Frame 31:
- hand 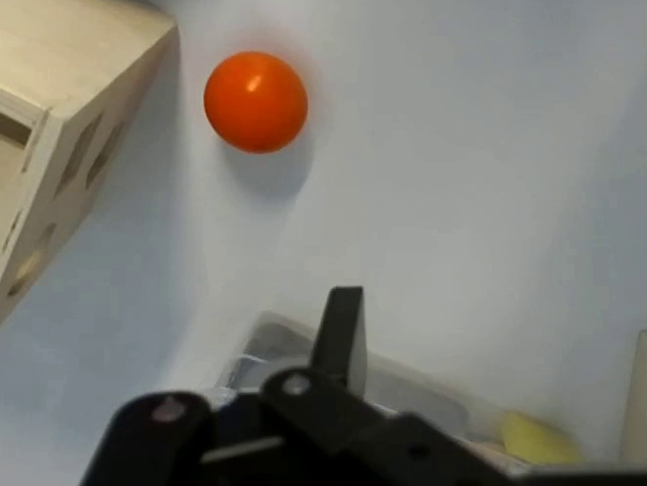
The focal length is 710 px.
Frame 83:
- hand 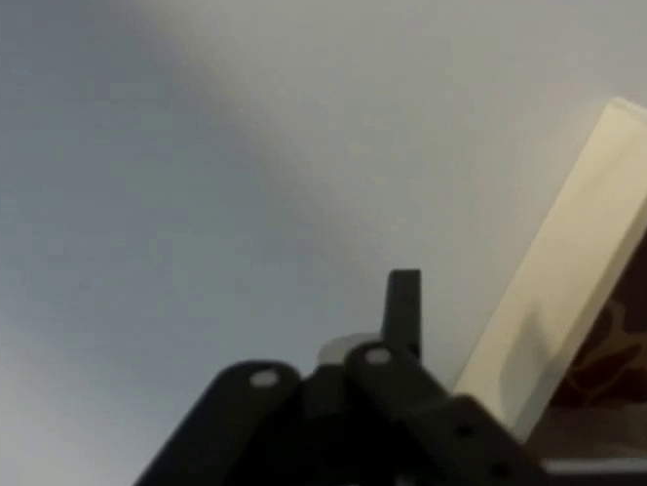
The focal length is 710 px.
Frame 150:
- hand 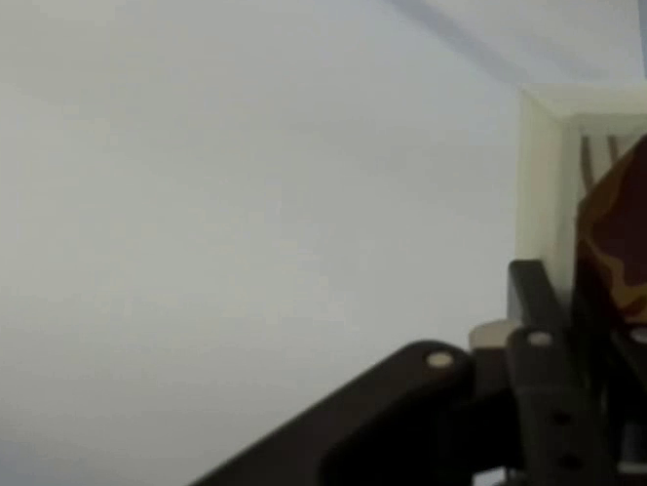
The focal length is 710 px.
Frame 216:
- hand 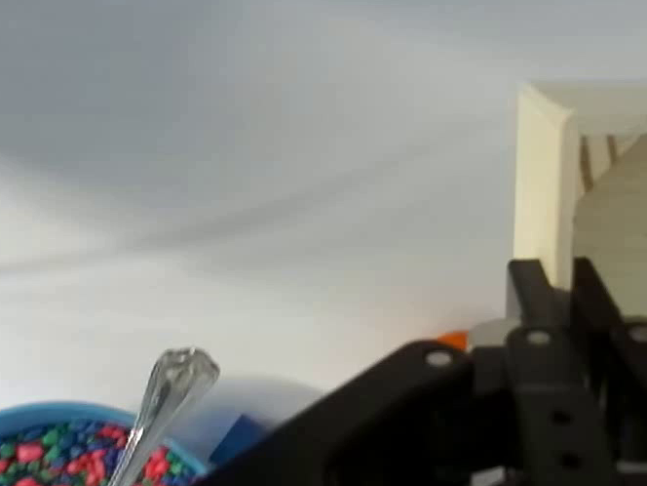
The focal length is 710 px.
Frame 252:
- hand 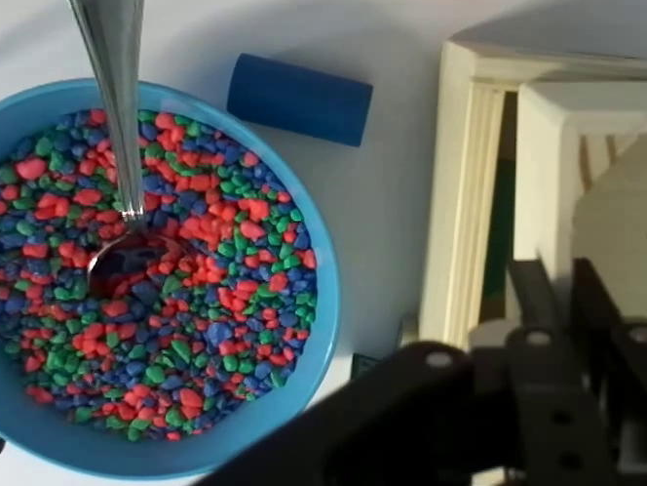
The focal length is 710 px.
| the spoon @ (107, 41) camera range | 23.9 cm |
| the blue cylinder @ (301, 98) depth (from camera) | 31.4 cm |
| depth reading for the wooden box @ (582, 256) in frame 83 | 16.8 cm |
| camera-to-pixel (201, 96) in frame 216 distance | 41.9 cm |
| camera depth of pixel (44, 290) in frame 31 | 50.4 cm |
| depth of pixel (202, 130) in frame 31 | 42.6 cm |
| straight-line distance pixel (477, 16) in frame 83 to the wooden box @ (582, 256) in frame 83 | 7.5 cm |
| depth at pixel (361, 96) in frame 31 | 40.2 cm |
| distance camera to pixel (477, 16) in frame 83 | 19.5 cm |
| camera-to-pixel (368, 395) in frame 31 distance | 48.4 cm |
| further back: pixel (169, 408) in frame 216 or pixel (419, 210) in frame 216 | Pixel (419, 210) in frame 216 |
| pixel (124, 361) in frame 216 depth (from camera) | 41.5 cm |
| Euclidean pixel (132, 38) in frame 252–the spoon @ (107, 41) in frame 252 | 0.7 cm |
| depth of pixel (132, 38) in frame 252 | 24.1 cm |
